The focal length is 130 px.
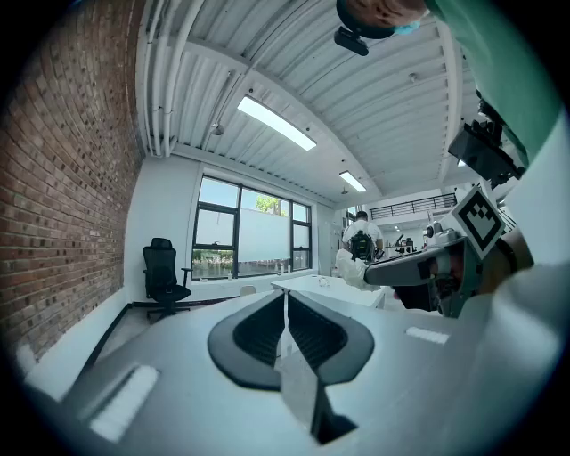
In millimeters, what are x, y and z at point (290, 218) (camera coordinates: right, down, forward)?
(197, -252, 4095)

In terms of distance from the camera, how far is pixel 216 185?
9.143 ft

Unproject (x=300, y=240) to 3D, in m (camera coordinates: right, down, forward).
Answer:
(0.523, 0.426, 4.291)

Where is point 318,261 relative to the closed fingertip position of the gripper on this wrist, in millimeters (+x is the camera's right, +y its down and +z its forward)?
(1105, 1079, 4141)

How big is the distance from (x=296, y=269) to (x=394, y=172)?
151.85 inches

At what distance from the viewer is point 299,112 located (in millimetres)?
1552

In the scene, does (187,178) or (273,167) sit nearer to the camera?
(187,178)

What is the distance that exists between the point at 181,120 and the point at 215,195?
1609 millimetres

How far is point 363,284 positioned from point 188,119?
8.836 feet

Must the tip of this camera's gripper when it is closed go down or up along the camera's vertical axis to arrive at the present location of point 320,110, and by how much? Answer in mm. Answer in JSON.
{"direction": "up", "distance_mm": 1666}

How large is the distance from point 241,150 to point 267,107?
1366 millimetres

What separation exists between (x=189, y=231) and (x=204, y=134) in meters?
1.716

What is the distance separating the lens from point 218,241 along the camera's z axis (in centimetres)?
267.3

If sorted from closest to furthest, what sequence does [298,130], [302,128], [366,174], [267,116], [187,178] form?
[267,116]
[298,130]
[302,128]
[187,178]
[366,174]

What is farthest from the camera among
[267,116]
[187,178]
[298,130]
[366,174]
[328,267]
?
[328,267]

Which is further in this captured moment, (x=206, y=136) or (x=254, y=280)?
(x=254, y=280)

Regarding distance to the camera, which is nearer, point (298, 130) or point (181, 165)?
point (298, 130)

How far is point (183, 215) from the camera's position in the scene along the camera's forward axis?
2.033 m

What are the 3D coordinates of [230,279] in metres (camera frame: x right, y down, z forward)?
(-1.131, 1.098, 2.602)

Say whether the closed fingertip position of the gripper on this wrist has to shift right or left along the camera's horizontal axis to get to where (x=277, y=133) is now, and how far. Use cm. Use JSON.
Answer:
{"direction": "left", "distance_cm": 12.2}

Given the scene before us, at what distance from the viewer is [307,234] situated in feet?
14.929

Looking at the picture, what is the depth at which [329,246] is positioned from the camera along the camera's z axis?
4009mm

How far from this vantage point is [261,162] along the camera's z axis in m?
2.780

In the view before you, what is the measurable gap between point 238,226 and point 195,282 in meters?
1.464

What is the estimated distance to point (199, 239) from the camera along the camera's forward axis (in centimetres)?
241.9

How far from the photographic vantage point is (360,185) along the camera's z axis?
2.955m

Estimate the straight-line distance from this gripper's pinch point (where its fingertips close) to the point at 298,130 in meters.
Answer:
1.925
